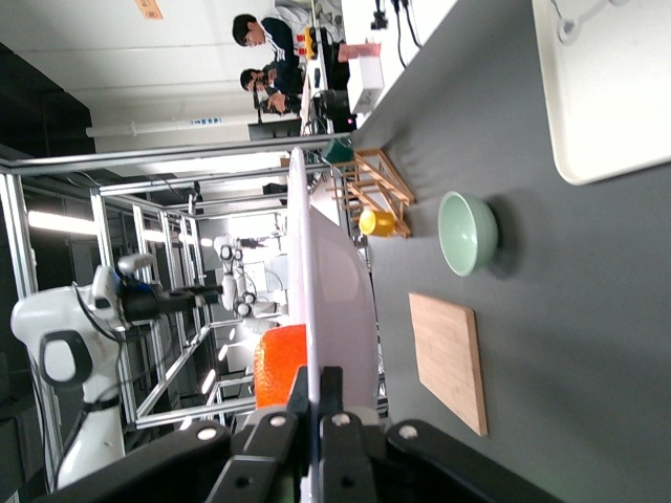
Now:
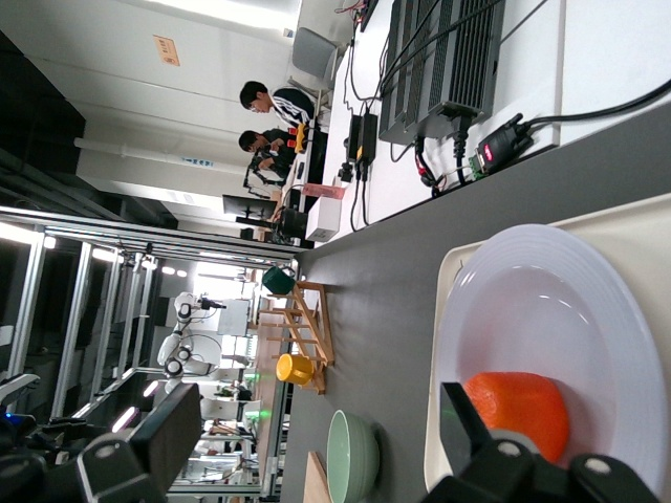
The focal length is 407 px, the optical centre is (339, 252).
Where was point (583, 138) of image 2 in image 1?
out of view
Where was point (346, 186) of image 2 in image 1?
[381, 36]
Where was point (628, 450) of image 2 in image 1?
out of view
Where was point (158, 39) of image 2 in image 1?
out of view
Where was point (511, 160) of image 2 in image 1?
out of view
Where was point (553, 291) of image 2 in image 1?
out of view
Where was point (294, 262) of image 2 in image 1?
hidden
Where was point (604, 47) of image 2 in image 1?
out of view
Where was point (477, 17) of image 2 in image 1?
out of view
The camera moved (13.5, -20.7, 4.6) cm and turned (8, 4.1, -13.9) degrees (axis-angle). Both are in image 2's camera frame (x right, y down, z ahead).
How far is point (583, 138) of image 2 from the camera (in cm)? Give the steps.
Match in image 1: out of view, so can't triangulate
Estimated depth ≈ 30.4 cm
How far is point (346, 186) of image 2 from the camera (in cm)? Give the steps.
Match in image 1: (381, 36)
Lens distortion: small
Corrected for the turn = (381, 36) rotated by (-8, -4.1, 13.9) degrees = (391, 117)
Shift in y = 117 - 186 = -69 px
Pixels from centre = 117 - 252 = -135 px
Depth = (focal length × move down - pixels from centre × move ahead) / shift = (407 × (-20.7) - (-135) × 4.6) / (-69) = (-8424.9 - (-621)) / (-69) = -7803.9 / (-69) = 113.1 cm
